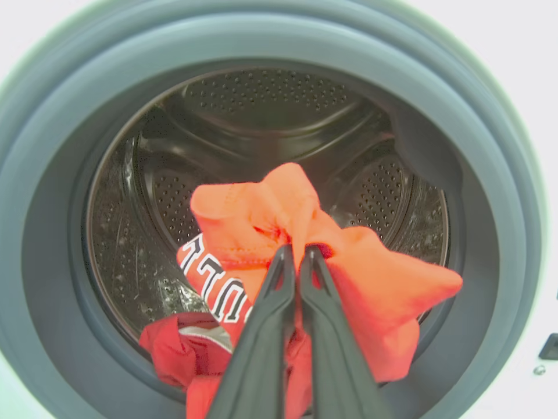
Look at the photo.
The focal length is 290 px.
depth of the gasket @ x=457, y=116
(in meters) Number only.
0.120

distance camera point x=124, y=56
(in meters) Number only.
0.117

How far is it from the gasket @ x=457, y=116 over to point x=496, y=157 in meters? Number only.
0.030

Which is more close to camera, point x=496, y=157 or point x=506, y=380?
point x=496, y=157

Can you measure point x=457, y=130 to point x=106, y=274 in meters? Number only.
0.277

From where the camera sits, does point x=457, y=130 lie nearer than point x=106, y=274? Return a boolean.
True

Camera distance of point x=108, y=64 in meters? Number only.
0.118

